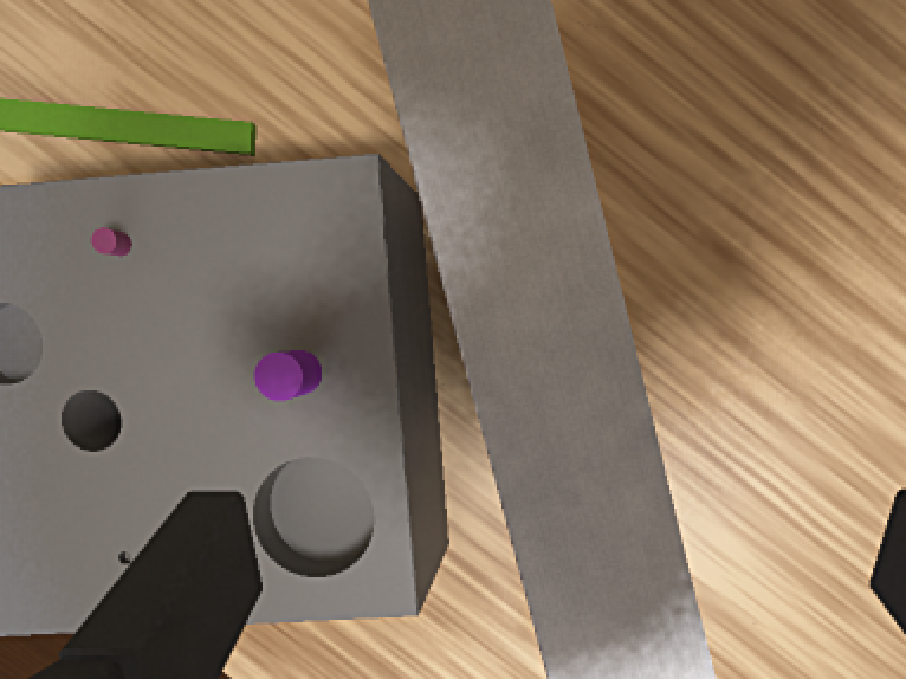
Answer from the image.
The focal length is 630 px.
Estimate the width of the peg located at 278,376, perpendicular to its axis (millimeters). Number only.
15
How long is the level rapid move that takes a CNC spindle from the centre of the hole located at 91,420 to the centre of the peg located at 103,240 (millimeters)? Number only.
60
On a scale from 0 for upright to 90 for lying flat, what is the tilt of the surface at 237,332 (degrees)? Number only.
90
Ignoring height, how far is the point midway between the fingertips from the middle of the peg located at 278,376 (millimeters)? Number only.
87
